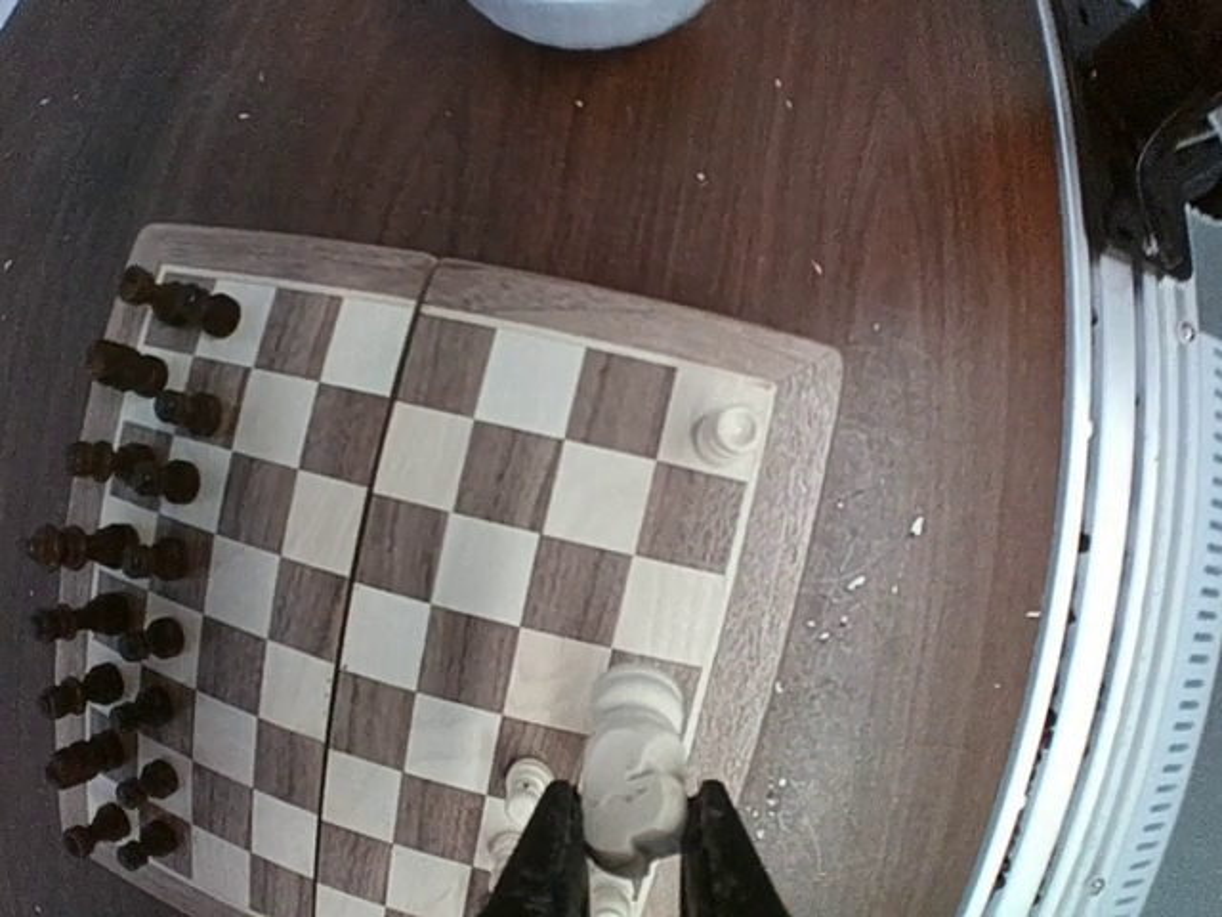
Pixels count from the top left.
Question: What's the grasp width for the white pawn near (728,434)? No need to be exact. Tell me briefly.
Answer: Somewhere near 0.02 metres.

Question: Depth estimate for the board, please. No need to be exact. Tell me briefly.
Answer: 0.20 metres from the camera.

